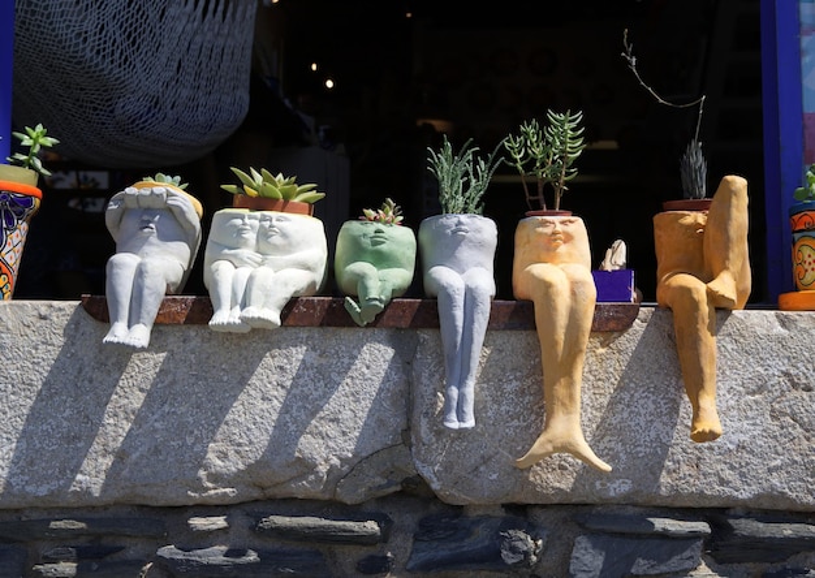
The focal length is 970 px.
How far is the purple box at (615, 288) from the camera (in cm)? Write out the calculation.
Endpoints: (594, 283), (634, 283)
Real size ~ 9.7 cm
Size in pixels = 634 - 594 = 40 px
Depth = focal length * real size / size in pixels = 970 * 9.7 / 40 = 235.2 cm
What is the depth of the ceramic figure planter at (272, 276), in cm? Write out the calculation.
Endpoints: (243, 208), (243, 333)
Real size ~ 28.7 cm
Size in pixels = 333 - 208 = 125 px
Depth = focal length * real size / size in pixels = 970 * 28.7 / 125 = 222.7 cm
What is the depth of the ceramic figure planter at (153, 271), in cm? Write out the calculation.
Endpoints: (147, 178), (144, 348)
Real size ~ 39.8 cm
Size in pixels = sqrt((147 - 144)**2 + (348 - 178)**2) = 170 px
Depth = focal length * real size / size in pixels = 970 * 39.8 / 170 = 227.1 cm
